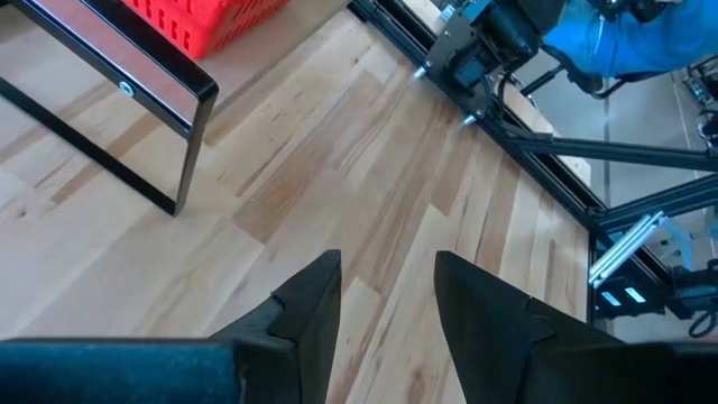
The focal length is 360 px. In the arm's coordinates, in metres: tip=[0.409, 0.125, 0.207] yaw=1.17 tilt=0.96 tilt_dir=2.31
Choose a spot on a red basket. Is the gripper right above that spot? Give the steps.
Red basket: at (200, 24)
Where the gripper would land: (230, 346)
Offset right in the picture ≈ -0.071 m
Offset up in the picture ≈ 0.112 m
Picture right, in the arm's axes = (cos(yaw), sin(yaw)) = (cos(1.17), sin(1.17)) = (0.390, 0.921)
Picture up, in the arm's axes = (-sin(yaw), cos(yaw)) = (-0.921, 0.390)
Move = offset right * picture right + offset up * picture up = -0.071 * (0.390, 0.921) + 0.112 * (-0.921, 0.390) = (-0.131, -0.022) m
Target = tip + move = (0.409, 0.125) + (-0.131, -0.022) = (0.278, 0.103) m
Length of the move = sqrt((-0.131)^2 + (-0.022)^2) = 0.133 m
Lined up (within 0.02 m)? 0.133 >= 0.02, so no
